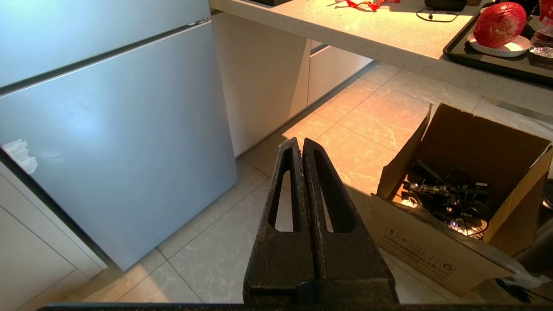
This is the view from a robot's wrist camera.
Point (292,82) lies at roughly 141.6 centimeters from the camera.
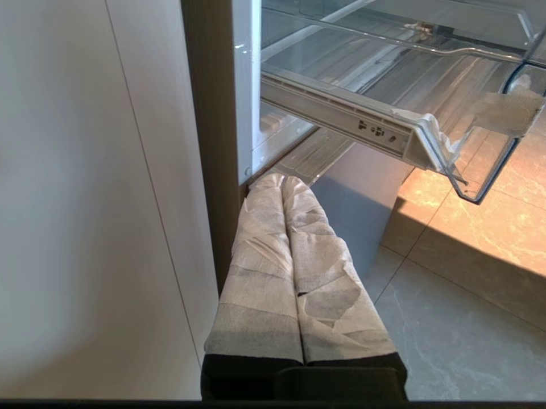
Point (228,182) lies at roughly 44.8 centimeters from the camera.
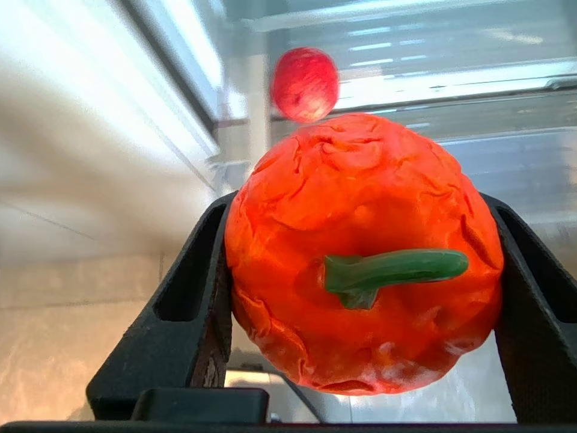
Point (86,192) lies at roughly 75.3 centimeters from the camera.
